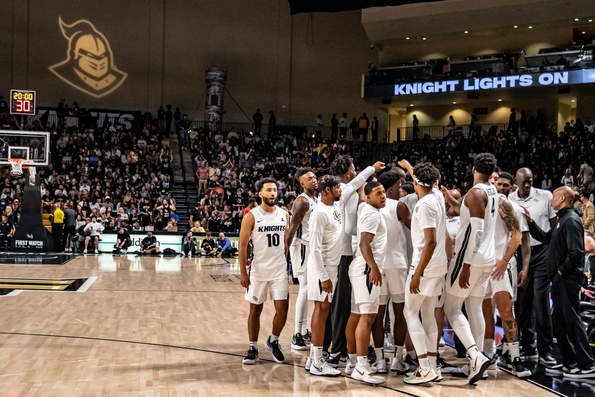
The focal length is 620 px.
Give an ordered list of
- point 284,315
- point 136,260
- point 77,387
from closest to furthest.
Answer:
point 77,387, point 284,315, point 136,260

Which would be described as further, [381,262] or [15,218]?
[15,218]

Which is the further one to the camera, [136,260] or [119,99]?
[119,99]

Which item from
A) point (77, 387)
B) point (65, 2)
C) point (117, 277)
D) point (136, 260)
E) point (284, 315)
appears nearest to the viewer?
point (77, 387)

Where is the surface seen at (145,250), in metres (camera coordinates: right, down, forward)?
(-4.36, 1.50, 17.83)

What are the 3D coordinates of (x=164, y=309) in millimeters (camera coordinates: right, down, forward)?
(-1920, 1598, 8992)

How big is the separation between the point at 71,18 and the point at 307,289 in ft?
84.8

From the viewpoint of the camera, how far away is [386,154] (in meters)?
28.6

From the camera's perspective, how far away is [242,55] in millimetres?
30047

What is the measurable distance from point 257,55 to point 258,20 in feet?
5.53

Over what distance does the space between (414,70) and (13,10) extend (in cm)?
1811

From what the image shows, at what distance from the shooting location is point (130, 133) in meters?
26.2

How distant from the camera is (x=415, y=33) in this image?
88.7ft

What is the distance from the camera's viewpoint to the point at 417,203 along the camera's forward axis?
17.5 ft

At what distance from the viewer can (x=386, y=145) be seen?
29422 mm

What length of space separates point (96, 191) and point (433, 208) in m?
17.4

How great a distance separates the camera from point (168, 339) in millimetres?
7012

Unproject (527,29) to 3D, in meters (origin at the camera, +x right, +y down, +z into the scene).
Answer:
(9.63, -7.09, 26.11)

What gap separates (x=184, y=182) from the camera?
2436 cm

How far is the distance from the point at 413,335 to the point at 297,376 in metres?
1.11

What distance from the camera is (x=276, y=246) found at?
610 cm

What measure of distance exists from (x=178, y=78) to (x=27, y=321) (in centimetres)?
2329
